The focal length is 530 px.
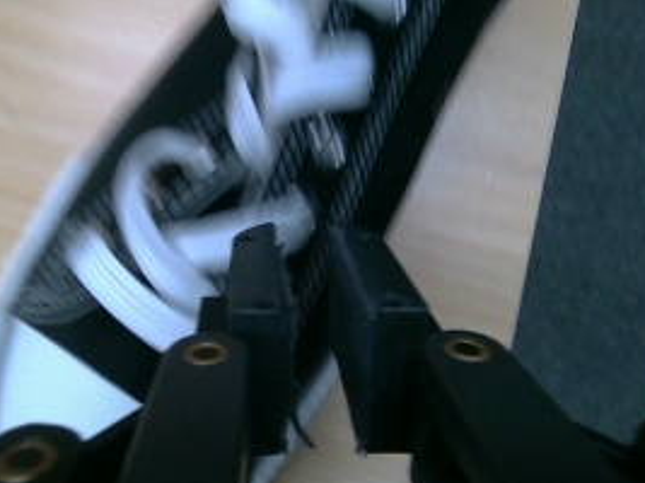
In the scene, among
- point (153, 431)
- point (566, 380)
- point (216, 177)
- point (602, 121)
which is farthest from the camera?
point (602, 121)

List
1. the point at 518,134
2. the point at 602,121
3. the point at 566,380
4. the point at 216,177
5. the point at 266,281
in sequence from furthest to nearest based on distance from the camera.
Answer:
the point at 602,121, the point at 566,380, the point at 518,134, the point at 216,177, the point at 266,281

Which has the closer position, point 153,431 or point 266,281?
point 153,431

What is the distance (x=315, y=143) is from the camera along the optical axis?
13.8 centimetres

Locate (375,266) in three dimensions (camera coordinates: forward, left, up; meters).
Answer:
(0.090, -0.009, -0.004)

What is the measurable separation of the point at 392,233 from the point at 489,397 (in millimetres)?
111

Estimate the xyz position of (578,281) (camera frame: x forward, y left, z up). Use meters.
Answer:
(0.935, -0.424, -0.066)

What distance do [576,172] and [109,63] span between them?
3.098ft

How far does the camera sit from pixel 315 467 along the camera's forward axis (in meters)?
0.157

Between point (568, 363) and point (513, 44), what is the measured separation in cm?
83.7

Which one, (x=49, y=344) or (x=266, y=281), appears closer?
(x=266, y=281)

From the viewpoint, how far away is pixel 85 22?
16.9 centimetres

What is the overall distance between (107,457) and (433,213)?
0.443 ft

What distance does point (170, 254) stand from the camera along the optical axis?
12.1 centimetres

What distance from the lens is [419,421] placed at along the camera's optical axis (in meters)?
0.076

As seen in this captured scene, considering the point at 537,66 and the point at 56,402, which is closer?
the point at 56,402

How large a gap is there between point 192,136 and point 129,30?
0.069 meters

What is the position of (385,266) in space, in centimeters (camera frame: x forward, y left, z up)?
(9.0, -1.0, -0.4)

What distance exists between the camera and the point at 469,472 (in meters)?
0.059

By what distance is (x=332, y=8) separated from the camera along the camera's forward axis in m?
0.151

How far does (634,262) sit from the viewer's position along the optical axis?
95.3 cm

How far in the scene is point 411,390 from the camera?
77mm

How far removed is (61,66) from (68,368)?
9.9 cm
